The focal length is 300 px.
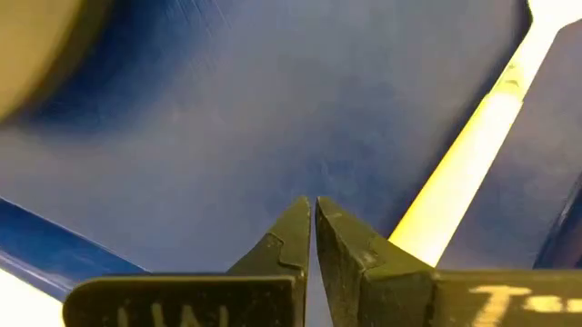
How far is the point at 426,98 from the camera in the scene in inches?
4.20

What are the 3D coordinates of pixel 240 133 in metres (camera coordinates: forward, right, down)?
(0.131, -0.022, -0.013)

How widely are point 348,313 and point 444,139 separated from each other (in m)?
0.072

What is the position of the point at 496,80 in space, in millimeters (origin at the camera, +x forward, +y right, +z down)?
(99, 70, -28)

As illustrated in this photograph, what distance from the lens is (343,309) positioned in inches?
2.77

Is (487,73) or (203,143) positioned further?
(203,143)

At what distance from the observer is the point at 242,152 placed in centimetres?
13.2

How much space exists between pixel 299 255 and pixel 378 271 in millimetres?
17

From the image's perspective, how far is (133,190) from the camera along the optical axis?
15.4 cm

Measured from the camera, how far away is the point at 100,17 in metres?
0.129

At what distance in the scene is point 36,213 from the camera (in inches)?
7.04

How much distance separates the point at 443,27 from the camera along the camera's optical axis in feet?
0.337

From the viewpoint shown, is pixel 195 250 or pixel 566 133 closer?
pixel 566 133

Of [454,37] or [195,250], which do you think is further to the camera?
[195,250]

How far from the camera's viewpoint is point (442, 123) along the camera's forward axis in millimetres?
106

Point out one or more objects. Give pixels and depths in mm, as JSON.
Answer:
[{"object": "fork handle", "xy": [464, 168], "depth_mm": 102}, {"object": "tray floor", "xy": [272, 108], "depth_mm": 126}]

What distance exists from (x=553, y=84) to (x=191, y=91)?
0.136 metres

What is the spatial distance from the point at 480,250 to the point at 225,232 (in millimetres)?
104
